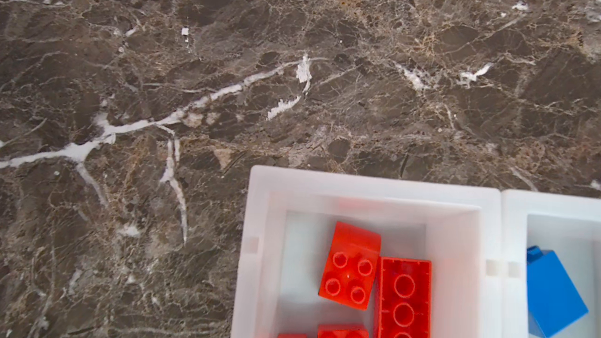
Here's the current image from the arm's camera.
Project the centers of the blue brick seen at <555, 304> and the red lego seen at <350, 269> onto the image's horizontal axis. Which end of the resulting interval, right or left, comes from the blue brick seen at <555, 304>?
Right.
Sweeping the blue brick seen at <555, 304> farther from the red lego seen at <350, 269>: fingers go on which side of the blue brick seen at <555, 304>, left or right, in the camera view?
Left.
